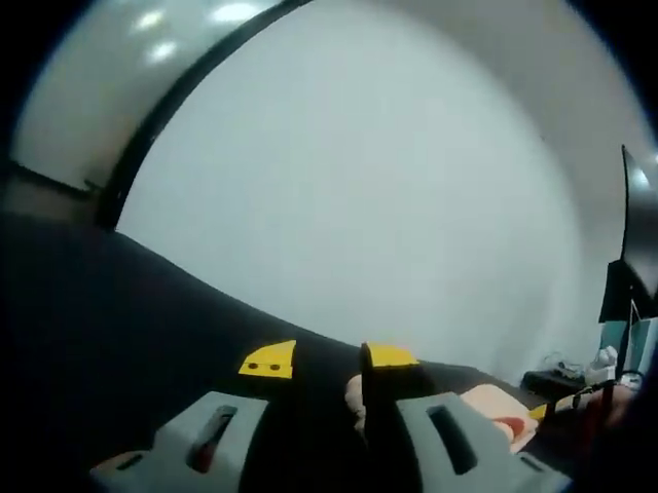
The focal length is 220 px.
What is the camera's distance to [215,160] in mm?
434

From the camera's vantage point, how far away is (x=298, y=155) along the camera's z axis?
1.577ft

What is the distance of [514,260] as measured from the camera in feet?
2.100

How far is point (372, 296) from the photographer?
0.511 metres

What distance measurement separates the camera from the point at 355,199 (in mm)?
508

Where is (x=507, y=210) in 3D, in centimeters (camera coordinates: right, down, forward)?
(67.2, -14.3, 63.3)

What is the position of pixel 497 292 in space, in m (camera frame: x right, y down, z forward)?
(0.594, 0.164, 0.613)

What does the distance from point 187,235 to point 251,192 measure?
0.595 ft

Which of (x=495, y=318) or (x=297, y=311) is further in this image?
(x=495, y=318)

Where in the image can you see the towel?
[482, 404]

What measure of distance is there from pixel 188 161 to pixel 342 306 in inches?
20.38

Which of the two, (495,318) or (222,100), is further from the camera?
(495,318)

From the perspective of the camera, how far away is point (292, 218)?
0.475m

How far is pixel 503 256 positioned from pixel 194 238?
96.1 cm

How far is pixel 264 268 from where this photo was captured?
18.03 inches

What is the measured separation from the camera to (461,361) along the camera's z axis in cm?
58.0

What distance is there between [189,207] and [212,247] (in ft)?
0.364

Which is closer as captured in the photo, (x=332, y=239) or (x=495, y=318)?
(x=332, y=239)
